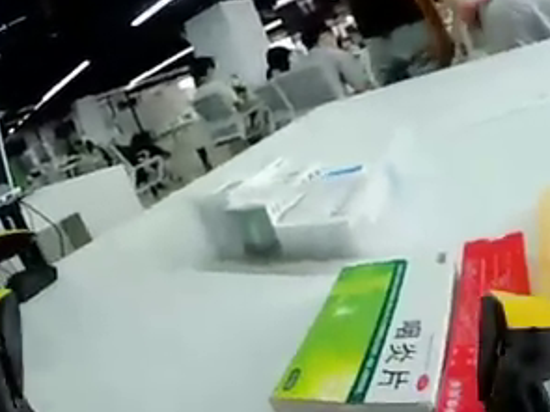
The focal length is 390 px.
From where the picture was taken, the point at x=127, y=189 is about 217.0cm away.
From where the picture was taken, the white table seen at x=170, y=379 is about 25.7cm away.
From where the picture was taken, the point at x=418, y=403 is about 14.2cm away.
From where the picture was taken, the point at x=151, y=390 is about 24.9cm away.
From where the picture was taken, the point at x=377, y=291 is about 22.8cm away.
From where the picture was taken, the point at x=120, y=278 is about 47.5cm away.
